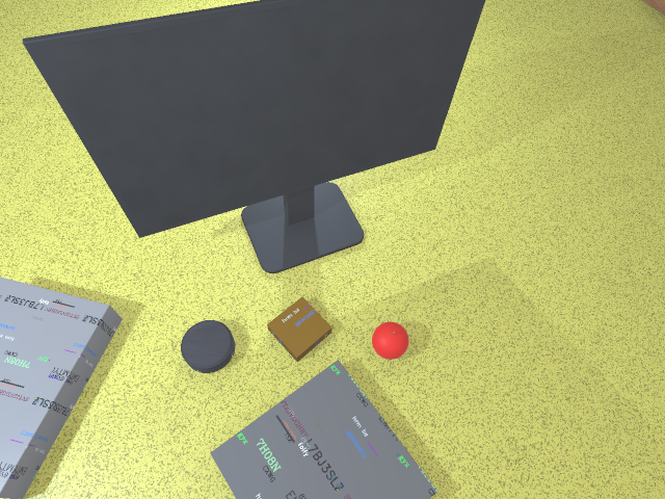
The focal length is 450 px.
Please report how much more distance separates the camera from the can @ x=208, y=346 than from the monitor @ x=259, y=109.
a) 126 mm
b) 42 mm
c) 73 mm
a)
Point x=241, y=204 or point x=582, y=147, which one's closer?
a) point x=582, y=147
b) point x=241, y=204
b)
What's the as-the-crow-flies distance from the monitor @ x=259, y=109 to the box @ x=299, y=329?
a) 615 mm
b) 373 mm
b)
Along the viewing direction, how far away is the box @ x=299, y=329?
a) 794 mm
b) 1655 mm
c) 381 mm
a)
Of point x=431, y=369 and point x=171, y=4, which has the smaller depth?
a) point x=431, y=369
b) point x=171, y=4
a)
